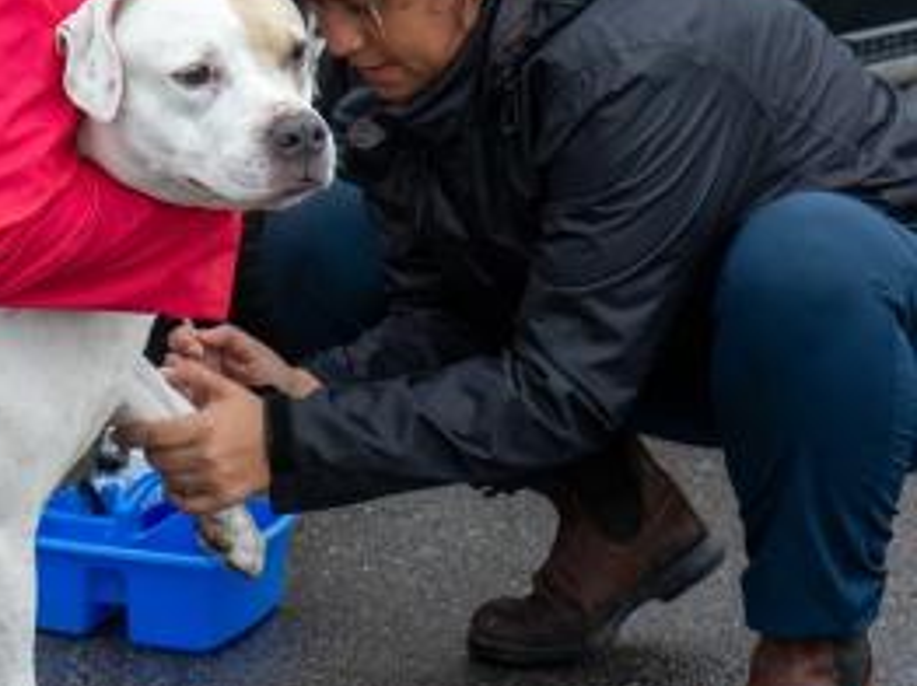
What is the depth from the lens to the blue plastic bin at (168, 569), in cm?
363.9
